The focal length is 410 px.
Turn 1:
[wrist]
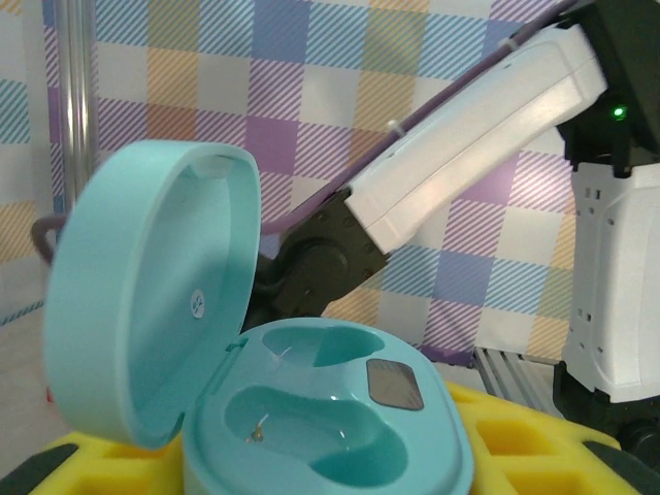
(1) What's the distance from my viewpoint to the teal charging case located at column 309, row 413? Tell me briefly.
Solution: Roughly 0.072 m.
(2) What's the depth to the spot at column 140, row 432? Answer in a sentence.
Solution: I'd say 0.058 m.
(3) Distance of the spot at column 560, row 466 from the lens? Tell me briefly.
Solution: Roughly 0.060 m.
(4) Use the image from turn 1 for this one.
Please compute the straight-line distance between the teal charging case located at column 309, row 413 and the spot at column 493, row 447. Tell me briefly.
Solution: Best guess: 0.034 m.
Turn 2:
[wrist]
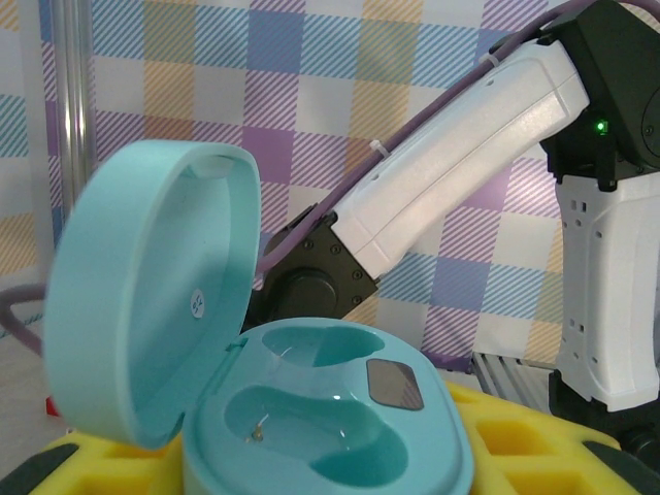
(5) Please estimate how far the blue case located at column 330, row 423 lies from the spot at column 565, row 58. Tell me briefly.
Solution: Around 0.265 m, point to point.
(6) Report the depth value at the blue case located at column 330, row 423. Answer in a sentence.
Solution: The camera is 0.077 m from the blue case located at column 330, row 423.
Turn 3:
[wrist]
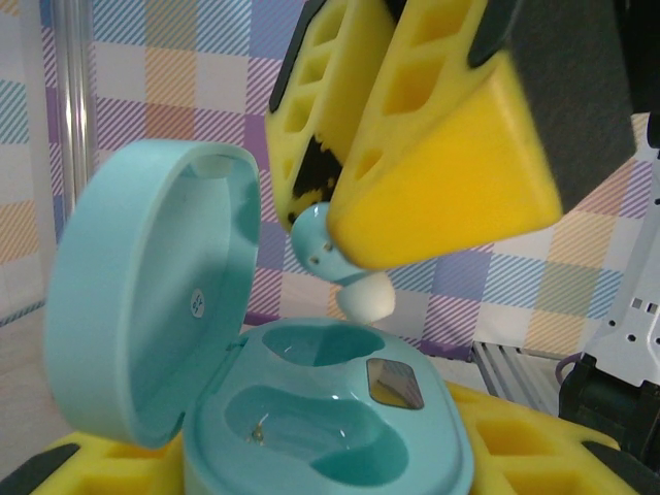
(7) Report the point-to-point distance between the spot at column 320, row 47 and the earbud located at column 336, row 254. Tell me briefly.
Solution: ~0.052 m
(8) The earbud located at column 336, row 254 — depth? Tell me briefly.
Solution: 0.076 m from the camera.
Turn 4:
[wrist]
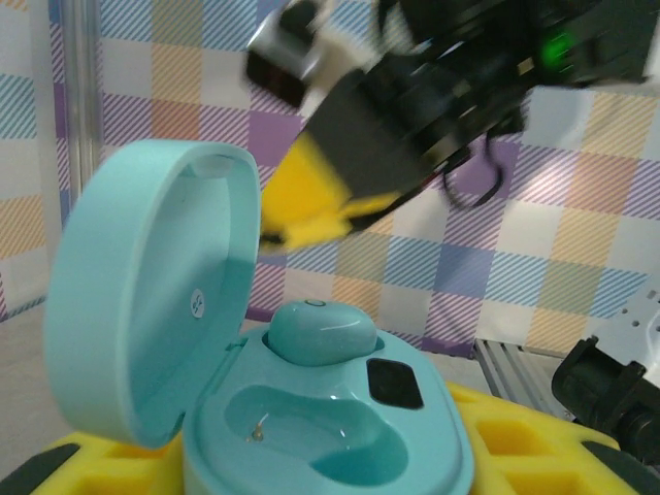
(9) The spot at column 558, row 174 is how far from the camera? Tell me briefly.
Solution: 0.636 m, roughly.
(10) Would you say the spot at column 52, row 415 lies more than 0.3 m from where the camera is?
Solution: yes
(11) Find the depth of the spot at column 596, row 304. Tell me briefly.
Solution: Somewhere near 0.678 m.
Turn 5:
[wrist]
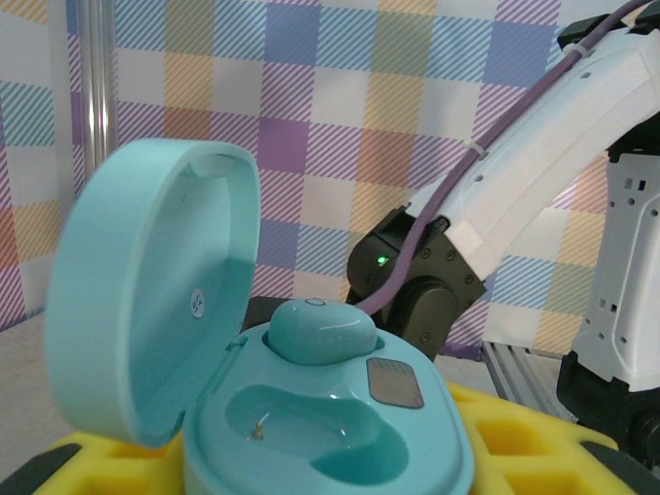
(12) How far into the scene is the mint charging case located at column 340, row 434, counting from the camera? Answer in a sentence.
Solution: The mint charging case located at column 340, row 434 sits about 0.065 m away.
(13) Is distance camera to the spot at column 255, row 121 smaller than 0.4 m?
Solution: no
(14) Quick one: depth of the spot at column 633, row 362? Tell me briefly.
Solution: About 0.331 m from the camera.
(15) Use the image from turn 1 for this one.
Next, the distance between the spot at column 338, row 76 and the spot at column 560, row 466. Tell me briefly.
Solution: 0.649 m or so.
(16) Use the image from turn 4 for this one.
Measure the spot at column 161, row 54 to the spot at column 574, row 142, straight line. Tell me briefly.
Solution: Estimated: 0.681 m.
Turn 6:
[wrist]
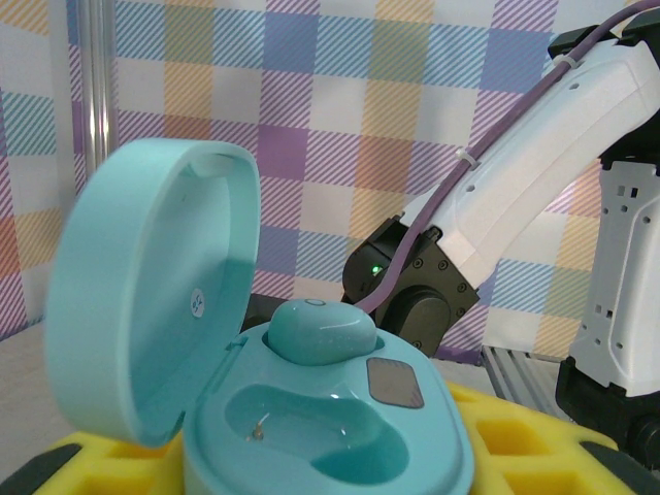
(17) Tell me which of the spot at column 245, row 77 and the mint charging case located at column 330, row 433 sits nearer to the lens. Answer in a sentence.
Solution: The mint charging case located at column 330, row 433 is in front.
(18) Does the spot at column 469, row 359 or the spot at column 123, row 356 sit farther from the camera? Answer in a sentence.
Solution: It's the spot at column 469, row 359.
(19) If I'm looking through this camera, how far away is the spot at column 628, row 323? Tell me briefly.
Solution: Roughly 0.329 m.
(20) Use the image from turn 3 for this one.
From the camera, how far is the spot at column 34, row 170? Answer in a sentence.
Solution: The spot at column 34, row 170 sits about 0.643 m away.
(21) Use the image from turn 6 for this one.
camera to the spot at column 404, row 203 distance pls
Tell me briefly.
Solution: Looks like 0.692 m.
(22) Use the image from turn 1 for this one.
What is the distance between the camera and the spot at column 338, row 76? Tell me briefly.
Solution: 0.634 m.
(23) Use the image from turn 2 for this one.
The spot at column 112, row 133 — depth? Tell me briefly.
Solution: Maybe 0.705 m.
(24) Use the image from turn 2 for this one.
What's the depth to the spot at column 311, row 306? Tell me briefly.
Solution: 0.245 m from the camera.
